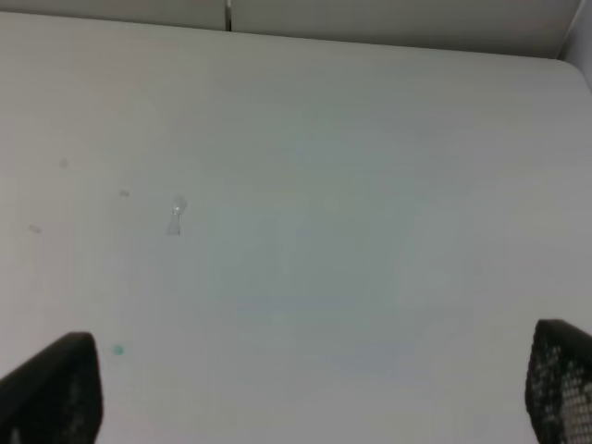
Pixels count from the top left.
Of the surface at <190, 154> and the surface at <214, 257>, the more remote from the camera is the surface at <190, 154>.
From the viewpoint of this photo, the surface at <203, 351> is 39.6 cm away.
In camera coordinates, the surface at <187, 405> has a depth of 37.1 cm.
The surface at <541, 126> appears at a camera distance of 59.0 cm.
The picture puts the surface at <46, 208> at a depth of 47.0 cm.
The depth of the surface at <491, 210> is 50.6 cm.
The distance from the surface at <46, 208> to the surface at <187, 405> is 21.3 cm.
